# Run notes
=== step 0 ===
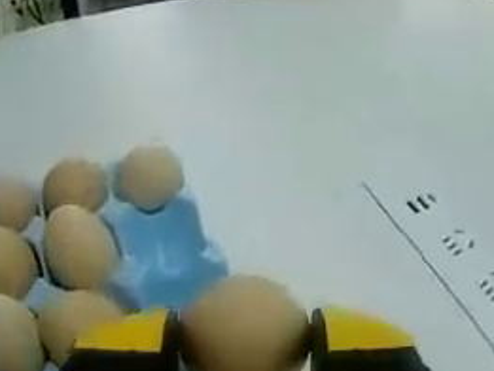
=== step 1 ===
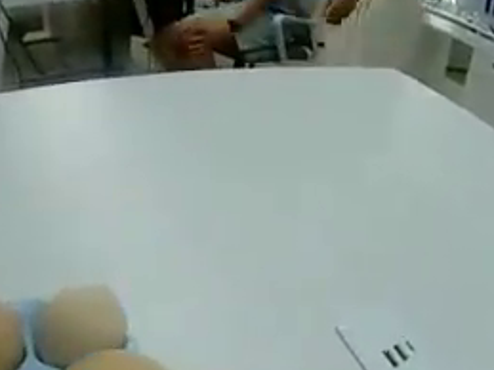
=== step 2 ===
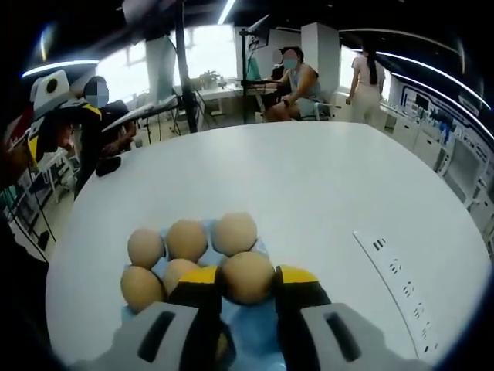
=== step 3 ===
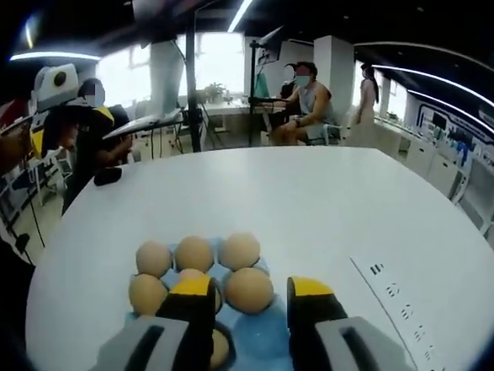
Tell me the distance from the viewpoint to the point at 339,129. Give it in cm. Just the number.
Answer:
166.7
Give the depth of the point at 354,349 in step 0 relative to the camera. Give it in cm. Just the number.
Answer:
8.7
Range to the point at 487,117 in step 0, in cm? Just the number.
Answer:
35.7
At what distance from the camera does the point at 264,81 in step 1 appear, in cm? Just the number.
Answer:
62.5
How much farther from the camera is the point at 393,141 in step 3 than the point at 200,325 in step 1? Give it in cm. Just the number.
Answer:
184.3
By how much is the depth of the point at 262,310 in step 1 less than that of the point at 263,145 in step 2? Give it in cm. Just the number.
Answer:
14.0
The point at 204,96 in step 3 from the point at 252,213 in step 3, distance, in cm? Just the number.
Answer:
282.9
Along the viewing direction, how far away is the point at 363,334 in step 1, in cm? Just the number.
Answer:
24.0
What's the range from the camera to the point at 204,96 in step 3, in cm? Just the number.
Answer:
257.3
